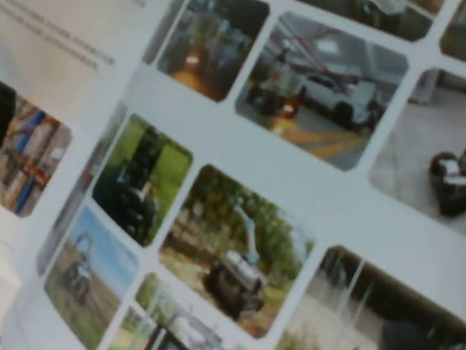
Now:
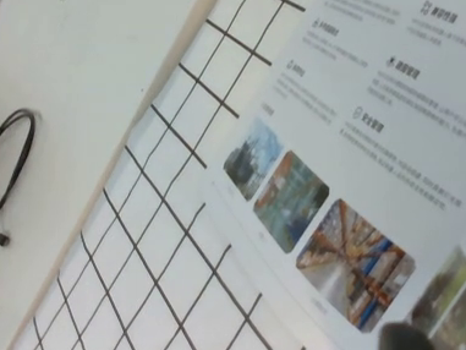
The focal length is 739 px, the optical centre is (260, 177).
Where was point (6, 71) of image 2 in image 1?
out of view
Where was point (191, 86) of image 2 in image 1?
out of view
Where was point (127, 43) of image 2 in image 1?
out of view
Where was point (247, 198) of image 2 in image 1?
out of view
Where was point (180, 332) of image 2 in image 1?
out of view
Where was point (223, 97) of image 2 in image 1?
out of view
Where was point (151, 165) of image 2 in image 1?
out of view
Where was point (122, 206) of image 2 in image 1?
out of view
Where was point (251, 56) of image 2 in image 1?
out of view
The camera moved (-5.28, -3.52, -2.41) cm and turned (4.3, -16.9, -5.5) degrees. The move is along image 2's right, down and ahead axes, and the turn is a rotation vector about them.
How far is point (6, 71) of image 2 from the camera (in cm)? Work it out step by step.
Same point in image 1: out of view, so can't triangulate
Depth by eye ≈ 91.7 cm
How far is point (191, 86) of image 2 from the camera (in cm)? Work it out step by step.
Same point in image 1: out of view, so can't triangulate
Depth by eye ≈ 55.2 cm
